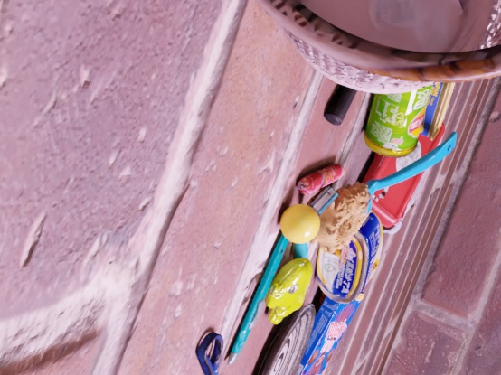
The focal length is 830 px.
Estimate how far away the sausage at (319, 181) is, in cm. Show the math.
Opposite edges: (298, 191), (341, 165)
Real size across the line of sight ~ 5.5 cm
Apparent size = sqrt((341 - 298)**2 + (191 - 165)**2) = 50 px
Depth = focal length * real size / apparent size = 830 * 5.5 / 50 = 91.3 cm
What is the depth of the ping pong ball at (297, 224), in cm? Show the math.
Opposite edges: (279, 223), (320, 223)
Real size across the line of sight ~ 4.2 cm
Apparent size = 320 - 279 = 41 px
Depth = focal length * real size / apparent size = 830 * 4.2 / 41 = 85.0 cm
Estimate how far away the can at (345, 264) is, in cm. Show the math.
Opposite edges: (371, 212), (330, 300)
Real size across the line of sight ~ 12.8 cm
Apparent size = sqrt((371 - 330)**2 + (300 - 212)**2) = 97 px
Depth = focal length * real size / apparent size = 830 * 12.8 / 97 = 109.5 cm
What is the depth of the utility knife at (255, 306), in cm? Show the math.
Opposite edges: (284, 237), (230, 363)
Real size across the line of sight ~ 14.2 cm
Apparent size = sqrt((284 - 230)**2 + (363 - 237)**2) = 137 px
Depth = focal length * real size / apparent size = 830 * 14.2 / 137 = 86.0 cm
